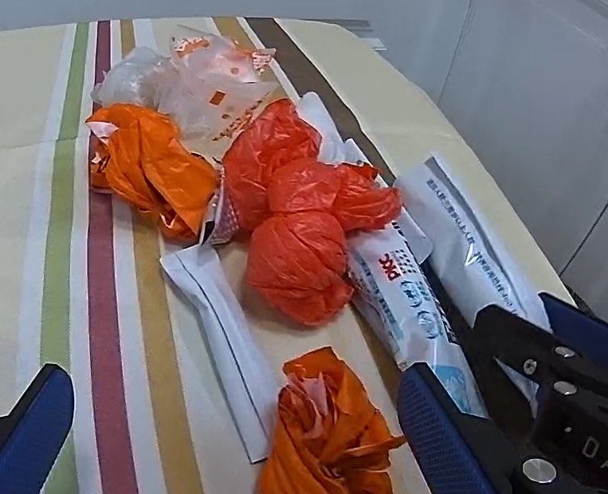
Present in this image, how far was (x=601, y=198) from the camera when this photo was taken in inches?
21.66

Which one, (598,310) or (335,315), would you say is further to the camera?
(598,310)

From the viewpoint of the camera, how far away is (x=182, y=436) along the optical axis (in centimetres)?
15.7

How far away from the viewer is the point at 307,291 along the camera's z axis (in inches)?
7.17

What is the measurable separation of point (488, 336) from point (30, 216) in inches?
8.37

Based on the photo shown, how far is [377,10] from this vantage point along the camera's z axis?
681 mm

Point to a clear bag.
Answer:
(189, 79)

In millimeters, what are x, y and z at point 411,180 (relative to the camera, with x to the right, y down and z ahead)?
(53, -32, 236)

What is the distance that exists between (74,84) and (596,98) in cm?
57.5

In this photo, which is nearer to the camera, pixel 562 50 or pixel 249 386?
pixel 249 386

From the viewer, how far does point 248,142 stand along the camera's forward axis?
207 millimetres

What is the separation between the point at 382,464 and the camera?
0.137m

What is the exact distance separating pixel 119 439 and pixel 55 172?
156 mm

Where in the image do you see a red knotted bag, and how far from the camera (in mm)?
[300, 223], 180 mm

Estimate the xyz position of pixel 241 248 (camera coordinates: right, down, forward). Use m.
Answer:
(-0.028, 0.001, 0.223)

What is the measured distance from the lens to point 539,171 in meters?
0.636

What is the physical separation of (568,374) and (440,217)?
0.347 feet

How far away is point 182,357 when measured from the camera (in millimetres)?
179

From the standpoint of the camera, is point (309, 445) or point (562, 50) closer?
point (309, 445)
